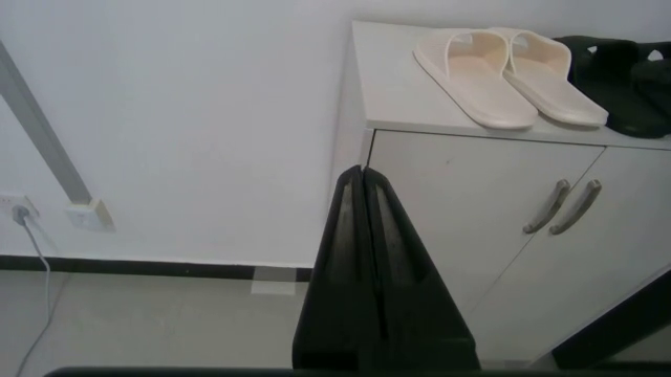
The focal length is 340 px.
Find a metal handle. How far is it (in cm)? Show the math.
Location: (558, 229)
Opposite edges: (556, 233), (599, 183)
Span in pixels = √((599 − 556)² + (233 − 183)²) = 66 px
Physical span ≈ 7.5 cm
Distance from the camera = focal length × physical span / span in pixels = 340 × 7.5 / 66 = 38.6 cm
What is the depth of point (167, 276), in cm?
87.2
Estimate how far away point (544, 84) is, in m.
0.339
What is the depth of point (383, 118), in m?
0.284
